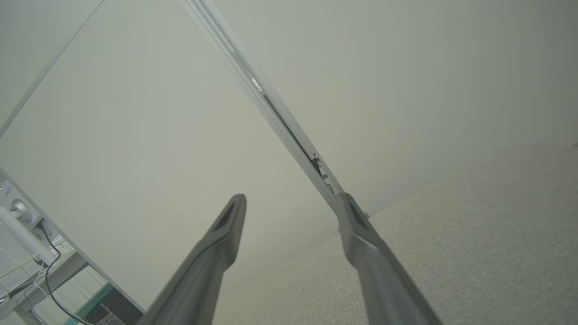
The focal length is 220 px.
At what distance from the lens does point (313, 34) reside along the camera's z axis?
61.1 centimetres

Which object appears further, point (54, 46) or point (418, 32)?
point (54, 46)

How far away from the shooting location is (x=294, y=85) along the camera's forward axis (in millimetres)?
661

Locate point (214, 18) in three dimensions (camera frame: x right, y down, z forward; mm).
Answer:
(-209, -459, 617)

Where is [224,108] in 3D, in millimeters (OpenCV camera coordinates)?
(-203, -229, 702)

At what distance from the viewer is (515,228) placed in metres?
0.251

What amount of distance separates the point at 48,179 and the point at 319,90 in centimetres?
106.7

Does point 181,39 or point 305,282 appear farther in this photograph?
point 181,39

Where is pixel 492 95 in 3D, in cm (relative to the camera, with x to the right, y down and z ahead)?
(57.4, -24.1, 60.3)

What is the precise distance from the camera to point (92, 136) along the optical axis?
29.98 inches

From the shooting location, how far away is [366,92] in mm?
642

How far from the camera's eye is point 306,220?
791 mm

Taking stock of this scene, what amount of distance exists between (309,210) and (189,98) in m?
0.537

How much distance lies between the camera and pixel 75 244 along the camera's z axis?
90.5 centimetres

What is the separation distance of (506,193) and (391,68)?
0.458 meters

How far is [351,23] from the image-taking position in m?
0.592

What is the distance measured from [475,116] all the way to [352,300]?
2.143 ft

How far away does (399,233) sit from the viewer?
36.9 centimetres

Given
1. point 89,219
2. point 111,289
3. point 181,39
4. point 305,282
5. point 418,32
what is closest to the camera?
point 305,282

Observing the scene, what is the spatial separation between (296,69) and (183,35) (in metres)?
0.349

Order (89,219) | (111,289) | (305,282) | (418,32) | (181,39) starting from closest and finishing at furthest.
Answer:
1. (305,282)
2. (418,32)
3. (181,39)
4. (89,219)
5. (111,289)

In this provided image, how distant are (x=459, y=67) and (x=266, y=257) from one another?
85.7 centimetres

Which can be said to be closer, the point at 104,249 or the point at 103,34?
the point at 103,34
